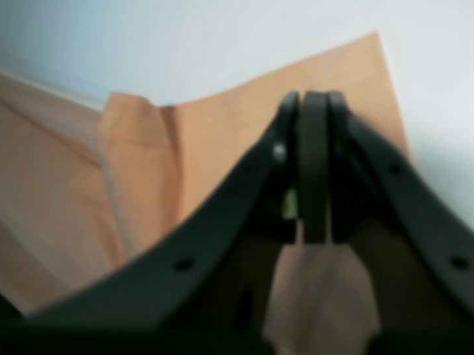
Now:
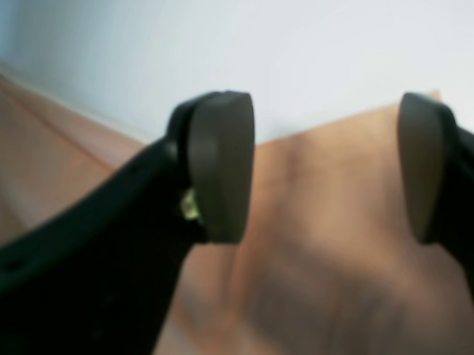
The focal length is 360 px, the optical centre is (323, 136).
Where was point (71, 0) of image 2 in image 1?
out of view
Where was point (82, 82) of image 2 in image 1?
[27, 51]
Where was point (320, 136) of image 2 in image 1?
[259, 86]
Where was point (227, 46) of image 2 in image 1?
out of view
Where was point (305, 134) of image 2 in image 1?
[244, 85]
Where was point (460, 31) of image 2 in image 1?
out of view
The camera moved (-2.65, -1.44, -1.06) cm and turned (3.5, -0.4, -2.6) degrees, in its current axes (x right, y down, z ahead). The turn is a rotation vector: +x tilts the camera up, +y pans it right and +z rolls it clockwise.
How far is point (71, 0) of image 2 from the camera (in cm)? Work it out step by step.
In image 1: out of view, so can't triangulate
Estimated depth ≈ 29.0 cm
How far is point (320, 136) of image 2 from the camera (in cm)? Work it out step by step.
In image 1: (259, 86)
Lens distortion: small
With the camera's turn undone = (259, 86) rotated by (-3.5, 0.4, 2.6) degrees = (264, 106)
Shift in x = 264 - 320 = -56 px
Pixels from centre = 264 - 323 = -59 px
Depth = (focal length × move right - pixels from centre × move ahead) / shift = (360 × (-2.65) - (-59) × (-1.06)) / (-56) = (-954 - 62.54) / (-56) = -1016.54 / (-56) = 18.2 cm
